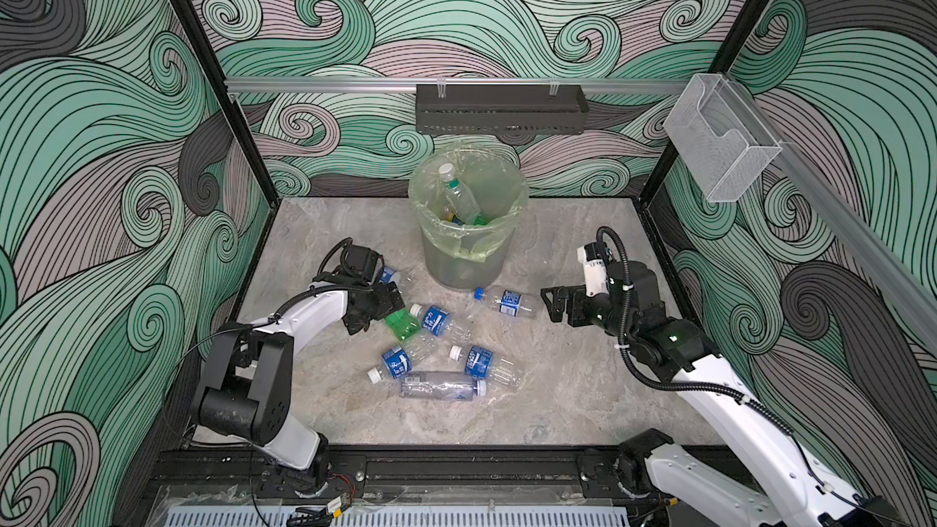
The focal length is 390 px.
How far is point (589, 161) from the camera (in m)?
1.17
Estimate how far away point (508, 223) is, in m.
0.81
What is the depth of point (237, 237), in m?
1.08
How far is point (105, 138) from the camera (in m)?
0.66
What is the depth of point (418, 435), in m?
0.80
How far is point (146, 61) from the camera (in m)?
0.75
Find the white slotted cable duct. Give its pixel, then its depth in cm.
(394, 518), 71.1 cm
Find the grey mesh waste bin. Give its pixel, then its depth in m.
(450, 268), 0.965 m
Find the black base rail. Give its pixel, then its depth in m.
(373, 473), 0.761 m
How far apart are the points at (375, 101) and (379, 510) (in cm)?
91.2
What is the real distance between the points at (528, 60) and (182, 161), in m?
0.82
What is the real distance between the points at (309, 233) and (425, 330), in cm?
48.0
